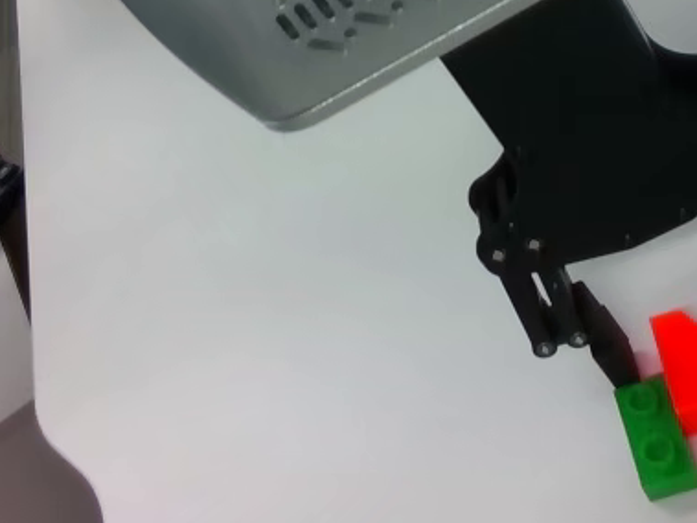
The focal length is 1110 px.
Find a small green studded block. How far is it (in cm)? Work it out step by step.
Position in the image: (662, 455)
Opposite edges: (639, 384), (675, 492)
Size in the image = sqrt((675 - 639)^2 + (492 - 384)^2) = 114 px
Actual size: about 3.0 cm
Distance = focal length * actual size / size in the image = 1110 * 3.0 / 114 = 29.2 cm
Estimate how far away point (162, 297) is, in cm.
43.7
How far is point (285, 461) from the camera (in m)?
0.366
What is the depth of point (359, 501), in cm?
34.6
